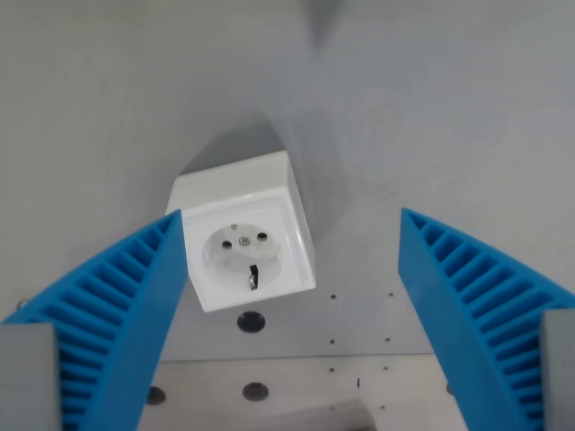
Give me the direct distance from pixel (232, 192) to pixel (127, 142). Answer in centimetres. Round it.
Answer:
roughly 7 centimetres
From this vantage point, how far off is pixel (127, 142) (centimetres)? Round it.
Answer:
roughly 29 centimetres
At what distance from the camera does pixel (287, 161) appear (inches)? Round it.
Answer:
roughly 11 inches
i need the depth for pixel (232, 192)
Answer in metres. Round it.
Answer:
roughly 0.26 metres
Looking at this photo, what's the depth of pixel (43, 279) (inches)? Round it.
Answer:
roughly 13 inches
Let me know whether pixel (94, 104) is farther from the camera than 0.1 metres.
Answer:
yes
